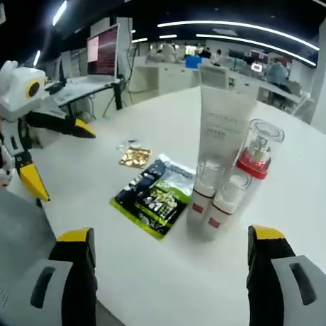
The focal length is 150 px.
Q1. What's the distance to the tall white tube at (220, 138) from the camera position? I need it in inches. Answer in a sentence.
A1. In this image, the depth of the tall white tube at (220, 138) is roughly 6.1 in.

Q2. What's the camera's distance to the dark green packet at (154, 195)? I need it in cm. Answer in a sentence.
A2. The dark green packet at (154, 195) lies at roughly 26.3 cm from the camera.

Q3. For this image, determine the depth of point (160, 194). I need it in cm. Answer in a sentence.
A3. Point (160, 194) is at a depth of 26.3 cm.

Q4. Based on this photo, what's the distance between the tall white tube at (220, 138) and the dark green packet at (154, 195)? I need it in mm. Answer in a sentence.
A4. The actual distance between the tall white tube at (220, 138) and the dark green packet at (154, 195) is close to 158 mm.

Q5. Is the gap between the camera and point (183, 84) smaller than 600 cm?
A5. yes

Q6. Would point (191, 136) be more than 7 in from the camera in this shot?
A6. yes

